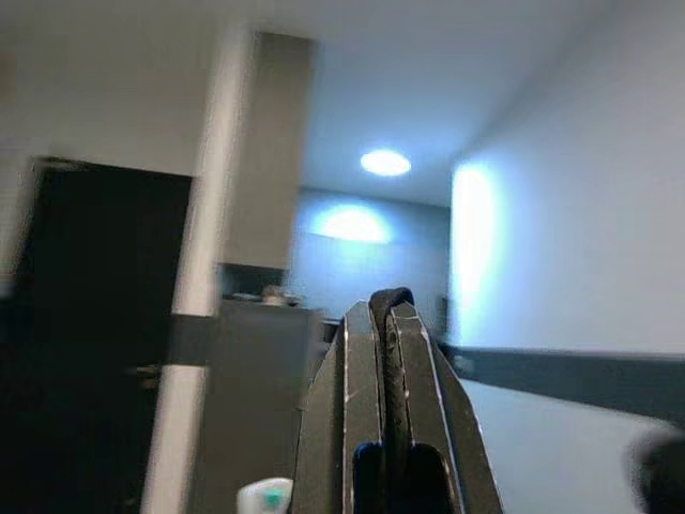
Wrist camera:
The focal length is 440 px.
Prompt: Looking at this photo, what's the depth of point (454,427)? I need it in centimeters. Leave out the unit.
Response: 7.0

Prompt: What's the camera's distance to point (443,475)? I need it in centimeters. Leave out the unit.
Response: 6.4

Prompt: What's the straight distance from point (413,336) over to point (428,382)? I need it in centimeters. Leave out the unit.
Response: 1.1

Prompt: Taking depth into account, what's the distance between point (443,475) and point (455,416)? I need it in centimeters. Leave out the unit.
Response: 1.1

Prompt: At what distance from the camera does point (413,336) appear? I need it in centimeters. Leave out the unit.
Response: 8.5

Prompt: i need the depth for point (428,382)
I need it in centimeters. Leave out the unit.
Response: 7.5

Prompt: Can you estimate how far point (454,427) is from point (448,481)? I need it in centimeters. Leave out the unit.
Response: 0.9

